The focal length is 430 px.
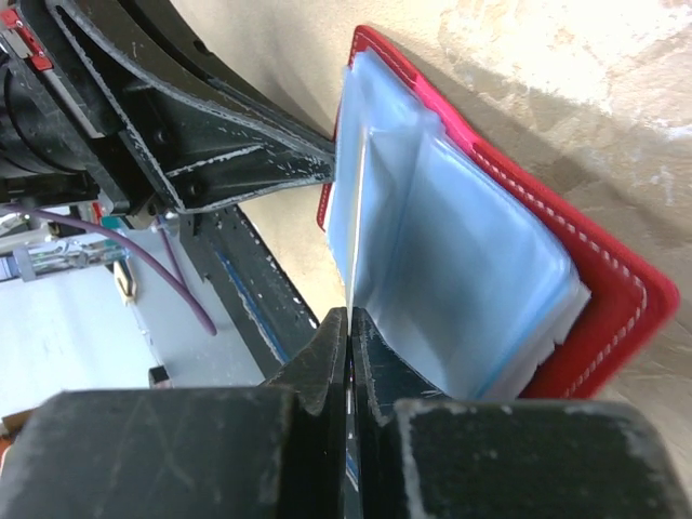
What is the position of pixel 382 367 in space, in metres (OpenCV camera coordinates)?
(0.006, 0.022, 0.091)

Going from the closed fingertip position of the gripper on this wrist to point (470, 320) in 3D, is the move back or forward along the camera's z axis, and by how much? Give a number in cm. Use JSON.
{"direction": "back", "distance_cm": 1.9}

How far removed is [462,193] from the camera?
127 mm

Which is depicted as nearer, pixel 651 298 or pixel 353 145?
pixel 651 298

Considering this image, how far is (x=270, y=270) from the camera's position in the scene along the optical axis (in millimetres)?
304

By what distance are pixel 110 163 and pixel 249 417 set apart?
0.192 m

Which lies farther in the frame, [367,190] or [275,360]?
[275,360]

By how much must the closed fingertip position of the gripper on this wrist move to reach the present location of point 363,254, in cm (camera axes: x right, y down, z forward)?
(0.5, -2.2, 0.5)

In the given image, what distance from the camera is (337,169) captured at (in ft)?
0.614

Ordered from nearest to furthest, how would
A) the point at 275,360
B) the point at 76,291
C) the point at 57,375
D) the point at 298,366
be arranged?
the point at 298,366, the point at 275,360, the point at 57,375, the point at 76,291

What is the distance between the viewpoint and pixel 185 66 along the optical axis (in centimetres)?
18.2

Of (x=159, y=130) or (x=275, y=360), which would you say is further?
(x=275, y=360)

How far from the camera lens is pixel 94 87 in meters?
0.165

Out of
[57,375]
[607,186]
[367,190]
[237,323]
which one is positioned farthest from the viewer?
[57,375]

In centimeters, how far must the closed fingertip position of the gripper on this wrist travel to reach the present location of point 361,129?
7.2

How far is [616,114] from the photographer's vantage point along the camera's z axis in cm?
11.2

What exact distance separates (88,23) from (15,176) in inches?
5.07

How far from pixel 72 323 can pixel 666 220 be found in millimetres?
2969

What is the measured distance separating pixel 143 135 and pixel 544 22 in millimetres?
157

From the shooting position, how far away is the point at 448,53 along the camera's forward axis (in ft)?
0.486

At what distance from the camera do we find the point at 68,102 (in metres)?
0.167

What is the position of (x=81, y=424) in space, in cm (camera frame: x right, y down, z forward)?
(-2.1, 1.2, 3.2)

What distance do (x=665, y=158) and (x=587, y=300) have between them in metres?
0.041

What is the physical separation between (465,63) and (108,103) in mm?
140

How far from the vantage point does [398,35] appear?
0.163 m

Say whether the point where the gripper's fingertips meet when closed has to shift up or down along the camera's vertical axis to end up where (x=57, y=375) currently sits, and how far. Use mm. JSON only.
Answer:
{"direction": "down", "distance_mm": 576}

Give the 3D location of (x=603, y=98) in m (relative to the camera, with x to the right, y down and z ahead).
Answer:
(0.068, -0.045, 0.114)
